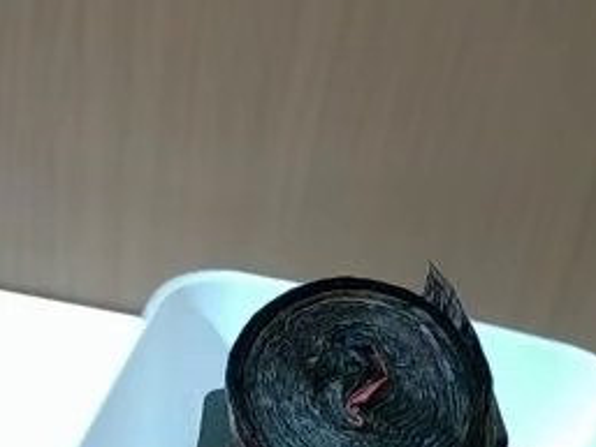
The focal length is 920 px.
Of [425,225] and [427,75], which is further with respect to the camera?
[425,225]

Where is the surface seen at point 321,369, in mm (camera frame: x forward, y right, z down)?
(139, 4, 22)

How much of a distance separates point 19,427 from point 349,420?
1.167ft

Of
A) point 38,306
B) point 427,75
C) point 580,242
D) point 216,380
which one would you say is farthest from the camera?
point 38,306

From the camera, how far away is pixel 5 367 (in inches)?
19.10

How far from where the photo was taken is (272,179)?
1.590 ft

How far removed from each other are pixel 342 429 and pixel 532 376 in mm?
265

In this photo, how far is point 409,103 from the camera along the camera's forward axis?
0.453 m

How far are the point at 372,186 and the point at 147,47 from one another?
136 mm

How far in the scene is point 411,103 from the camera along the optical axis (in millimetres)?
452

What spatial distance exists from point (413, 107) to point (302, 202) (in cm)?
8.1

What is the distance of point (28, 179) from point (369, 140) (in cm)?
18.7

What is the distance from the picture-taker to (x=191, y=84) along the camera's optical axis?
461 mm

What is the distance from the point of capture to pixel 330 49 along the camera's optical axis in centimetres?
44.3

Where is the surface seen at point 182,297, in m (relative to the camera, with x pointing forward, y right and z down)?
(0.370, -0.046, 0.029)

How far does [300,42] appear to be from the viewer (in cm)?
44.3

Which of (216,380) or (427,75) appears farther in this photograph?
(427,75)

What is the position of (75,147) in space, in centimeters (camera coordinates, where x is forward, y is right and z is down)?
(48.8, -11.8, -4.1)

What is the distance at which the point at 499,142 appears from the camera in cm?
45.8

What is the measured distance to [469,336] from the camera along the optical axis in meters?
0.144

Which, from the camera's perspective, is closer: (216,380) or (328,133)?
(216,380)

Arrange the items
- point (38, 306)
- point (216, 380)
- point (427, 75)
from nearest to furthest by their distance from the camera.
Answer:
1. point (216, 380)
2. point (427, 75)
3. point (38, 306)

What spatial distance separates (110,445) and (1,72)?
230 millimetres
